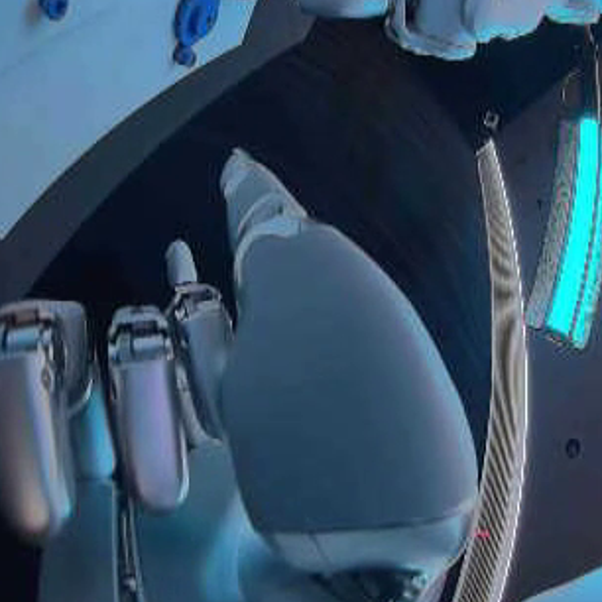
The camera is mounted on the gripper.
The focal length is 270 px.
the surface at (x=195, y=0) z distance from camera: 7 in
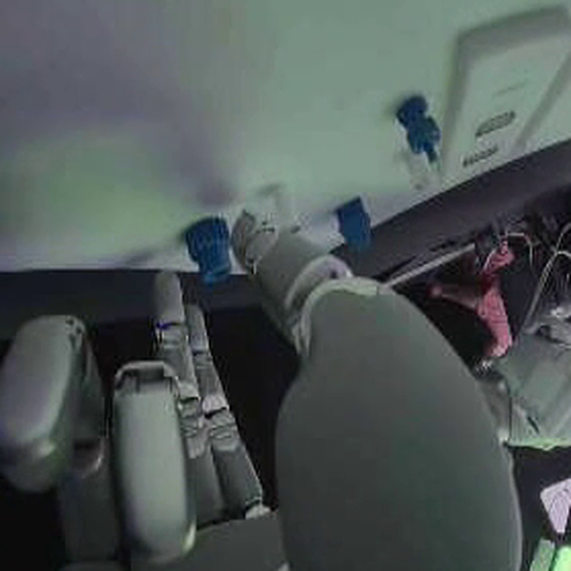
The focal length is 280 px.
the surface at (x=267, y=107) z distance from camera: 3 in
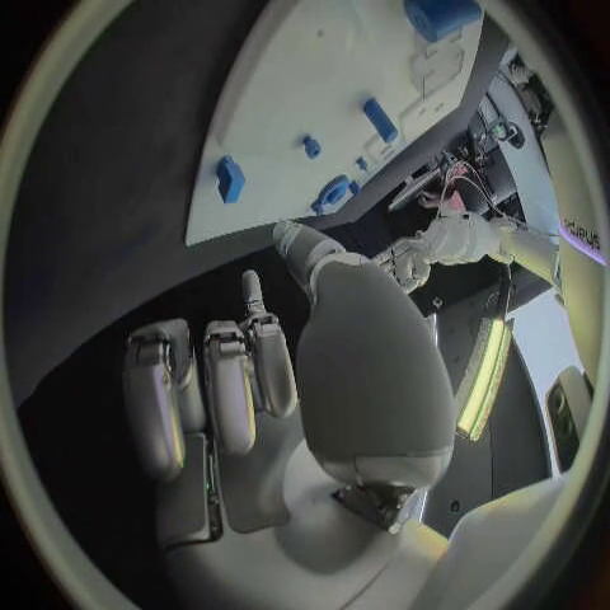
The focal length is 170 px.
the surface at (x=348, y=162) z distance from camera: 9 in
